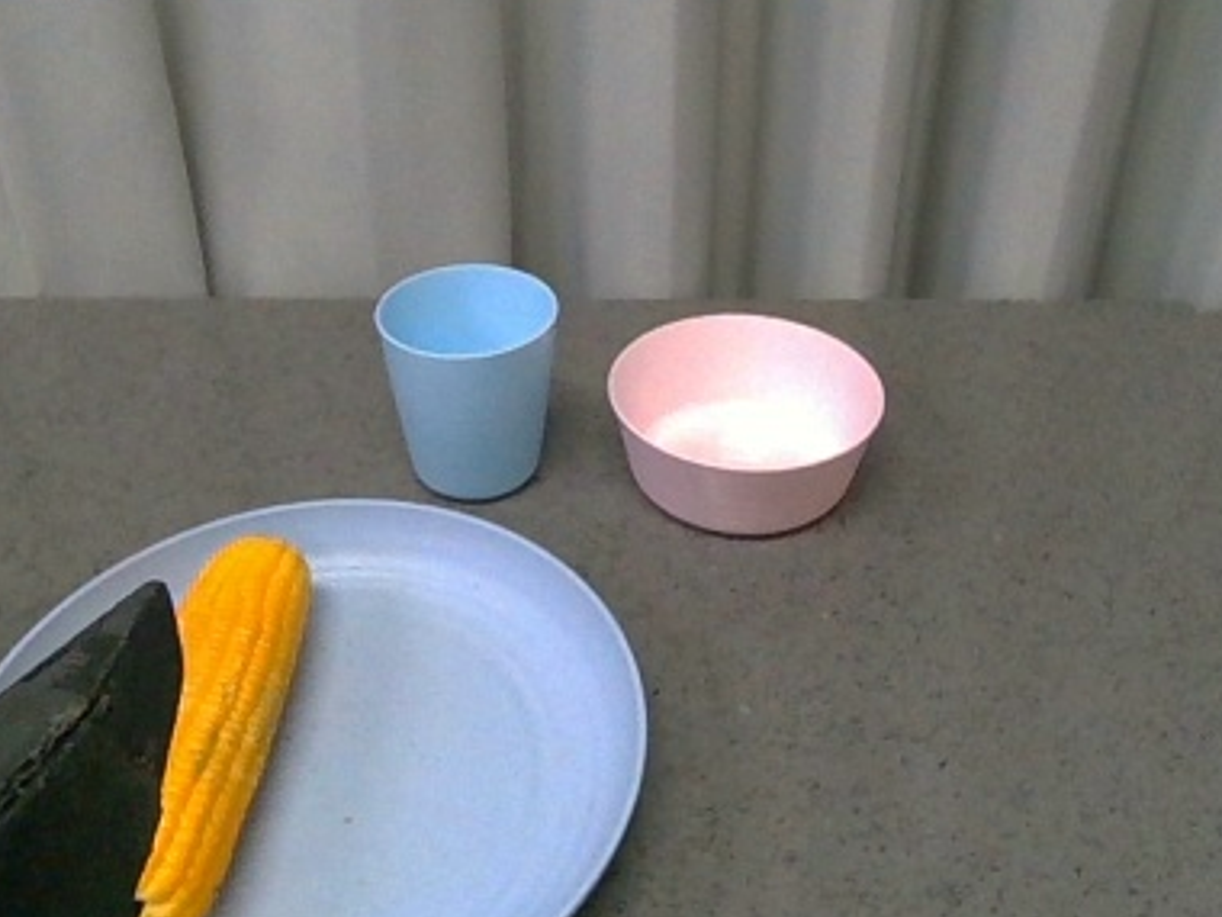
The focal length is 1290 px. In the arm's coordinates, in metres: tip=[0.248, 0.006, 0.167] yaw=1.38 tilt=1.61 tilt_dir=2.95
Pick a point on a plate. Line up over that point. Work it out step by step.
Plate: at (448, 764)
Spot straight below the gripper: below the image
Error right in the image ~ -0.058 m
Error up in the image ~ 0.234 m
Image right, in the arm's axes = (cos(yaw), sin(yaw)) = (cos(1.38), sin(1.38)) = (0.190, 0.982)
Image up, in the arm's axes = (-sin(yaw), cos(yaw)) = (-0.982, 0.190)
Move = error right * image right + error up * image up = -0.058 * (0.190, 0.982) + 0.234 * (-0.982, 0.190) = (-0.241, -0.012) m
Goal = tip + move = (0.248, 0.006) + (-0.241, -0.012) = (0.007, -0.006) m
Length of the move = sqrt((-0.241)**2 + (-0.012)**2) = 0.241 m
Lined up already (within 0.02 m)? 0.241 >= 0.02, so no
